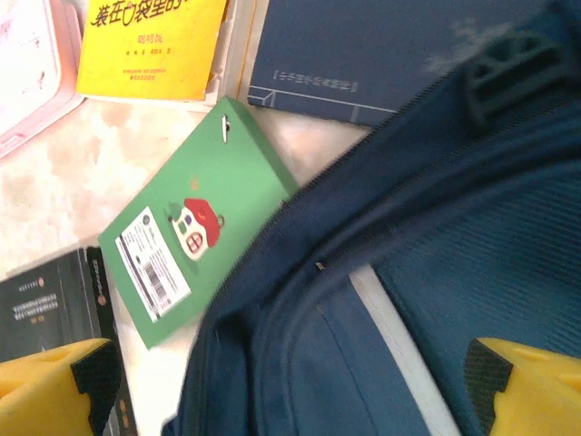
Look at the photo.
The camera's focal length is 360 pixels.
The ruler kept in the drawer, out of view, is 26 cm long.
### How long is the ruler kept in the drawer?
26 cm

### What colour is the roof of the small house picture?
The roof of the small house picture is red.

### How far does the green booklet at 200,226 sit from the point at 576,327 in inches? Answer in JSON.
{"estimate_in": 7.0}

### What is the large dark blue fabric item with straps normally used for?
It looks like a bag, which is normally used for carrying things.

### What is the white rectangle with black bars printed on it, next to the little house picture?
It is a barcode label.

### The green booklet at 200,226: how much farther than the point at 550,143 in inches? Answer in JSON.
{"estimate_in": 4.0}

